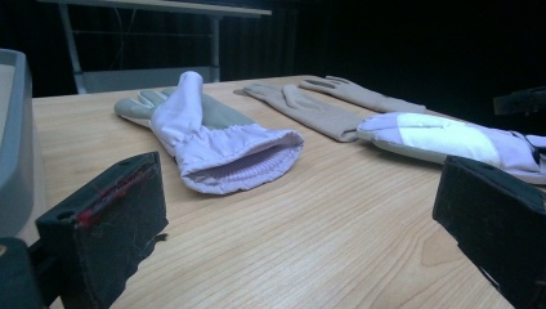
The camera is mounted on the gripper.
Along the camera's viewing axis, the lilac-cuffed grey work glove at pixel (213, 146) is 24.0 centimetres out.
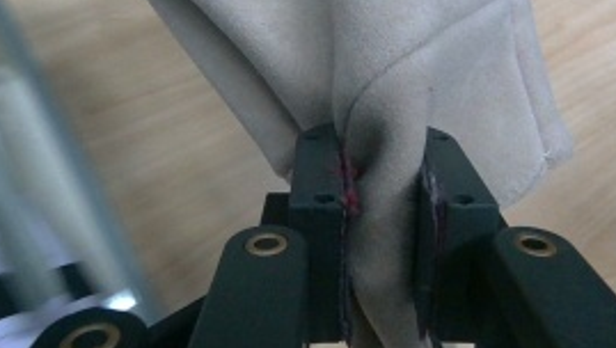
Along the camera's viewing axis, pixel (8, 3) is 31.7 centimetres out.
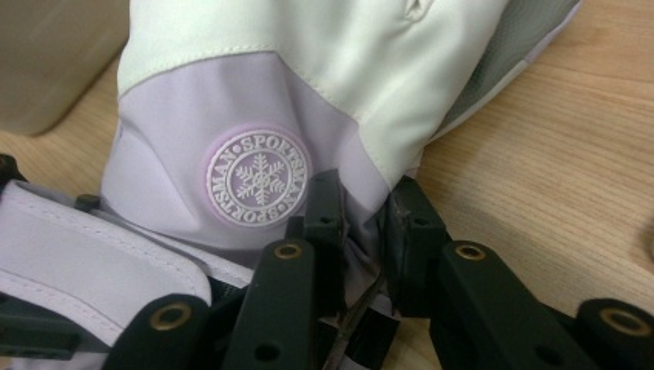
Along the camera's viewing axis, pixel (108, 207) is 9.0 centimetres out.
